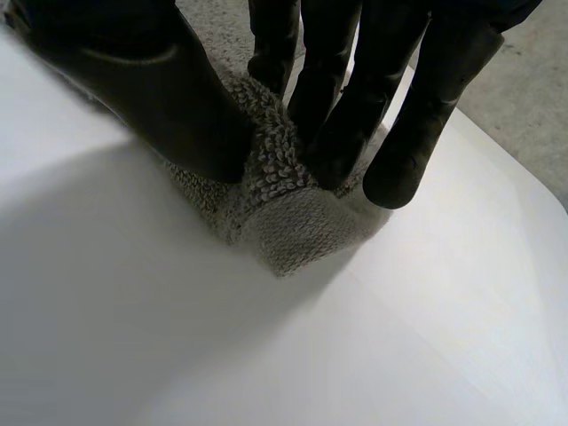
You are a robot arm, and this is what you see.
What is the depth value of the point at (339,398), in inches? From the lens, the point at (339,398) is about 7.9 in away.
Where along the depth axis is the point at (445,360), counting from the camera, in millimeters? The camera is separated from the point at (445,360) by 254 mm.
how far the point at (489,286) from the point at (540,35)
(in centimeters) Taking depth into account, the point at (489,286) and the point at (540,35) are 41.3 cm apart.
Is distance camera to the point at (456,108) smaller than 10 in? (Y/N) N
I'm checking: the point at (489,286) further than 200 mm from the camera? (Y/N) Y
